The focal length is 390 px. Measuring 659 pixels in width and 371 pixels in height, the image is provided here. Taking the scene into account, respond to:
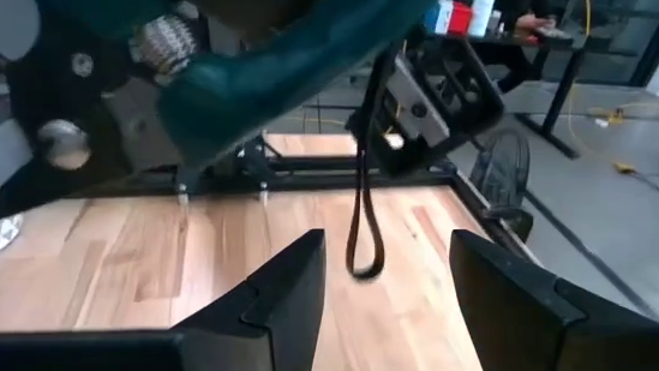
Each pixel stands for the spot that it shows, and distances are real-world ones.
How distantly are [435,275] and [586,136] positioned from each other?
3416 millimetres

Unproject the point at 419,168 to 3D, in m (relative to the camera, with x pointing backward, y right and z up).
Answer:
(-0.162, 0.038, 0.007)

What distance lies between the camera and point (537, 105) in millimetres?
3526

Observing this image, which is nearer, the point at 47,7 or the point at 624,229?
the point at 47,7

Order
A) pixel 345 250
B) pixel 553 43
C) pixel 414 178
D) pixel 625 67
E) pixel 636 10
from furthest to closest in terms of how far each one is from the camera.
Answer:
pixel 625 67 → pixel 636 10 → pixel 553 43 → pixel 414 178 → pixel 345 250

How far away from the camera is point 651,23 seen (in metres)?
3.99

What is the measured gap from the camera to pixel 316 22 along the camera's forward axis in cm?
7.8

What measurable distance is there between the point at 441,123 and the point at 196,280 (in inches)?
14.56

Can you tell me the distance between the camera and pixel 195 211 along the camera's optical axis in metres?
0.54

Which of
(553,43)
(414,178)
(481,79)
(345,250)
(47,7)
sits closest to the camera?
(47,7)

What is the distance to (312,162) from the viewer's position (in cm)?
64.7

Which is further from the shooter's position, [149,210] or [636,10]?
[636,10]

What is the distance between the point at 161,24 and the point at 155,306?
0.39 m

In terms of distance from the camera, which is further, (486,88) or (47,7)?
(486,88)

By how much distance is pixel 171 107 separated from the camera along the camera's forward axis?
0.09 metres

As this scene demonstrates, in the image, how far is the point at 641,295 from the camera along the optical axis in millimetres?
1679

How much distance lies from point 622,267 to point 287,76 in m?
2.33

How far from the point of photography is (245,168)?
585 mm

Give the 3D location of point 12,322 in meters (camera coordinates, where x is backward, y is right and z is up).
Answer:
(-0.379, -0.290, -0.125)

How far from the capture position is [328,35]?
0.08 metres

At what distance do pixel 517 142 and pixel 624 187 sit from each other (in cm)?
147.5

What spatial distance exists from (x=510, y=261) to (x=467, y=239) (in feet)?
0.05

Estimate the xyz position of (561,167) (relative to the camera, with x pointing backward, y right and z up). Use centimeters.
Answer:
(-264.8, 165.4, 12.8)
